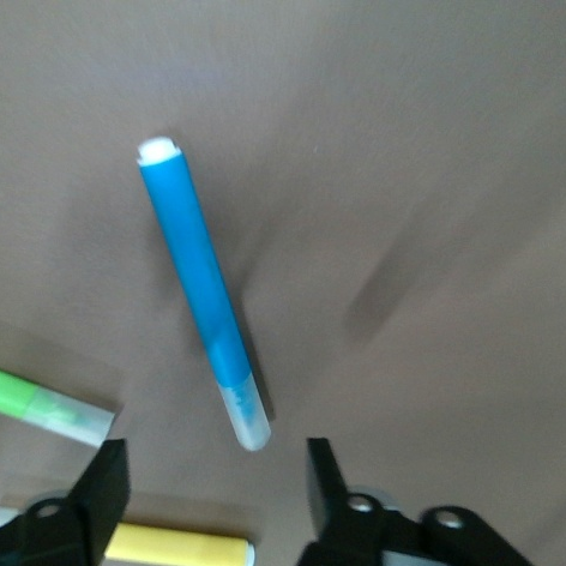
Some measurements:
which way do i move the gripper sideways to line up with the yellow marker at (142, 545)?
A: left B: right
A
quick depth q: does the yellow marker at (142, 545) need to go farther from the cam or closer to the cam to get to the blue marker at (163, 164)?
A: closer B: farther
A
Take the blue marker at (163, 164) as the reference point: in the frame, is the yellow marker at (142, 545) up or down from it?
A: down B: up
A
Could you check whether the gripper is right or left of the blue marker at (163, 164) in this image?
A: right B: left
A
